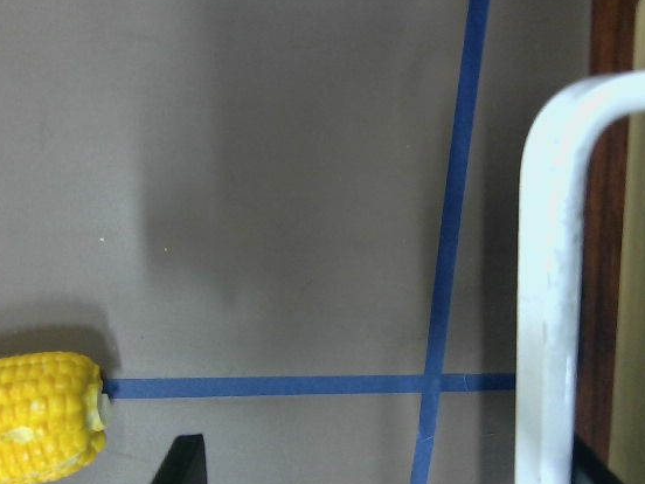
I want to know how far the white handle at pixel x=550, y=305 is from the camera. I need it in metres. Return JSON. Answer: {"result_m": 0.120}
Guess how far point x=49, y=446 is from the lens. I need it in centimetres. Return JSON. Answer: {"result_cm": 20.1}
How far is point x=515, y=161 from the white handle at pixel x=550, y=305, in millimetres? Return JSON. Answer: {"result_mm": 158}
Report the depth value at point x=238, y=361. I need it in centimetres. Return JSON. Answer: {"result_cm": 25.6}
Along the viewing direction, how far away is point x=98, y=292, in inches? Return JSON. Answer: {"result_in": 9.3}
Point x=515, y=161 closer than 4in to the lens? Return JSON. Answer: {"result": false}
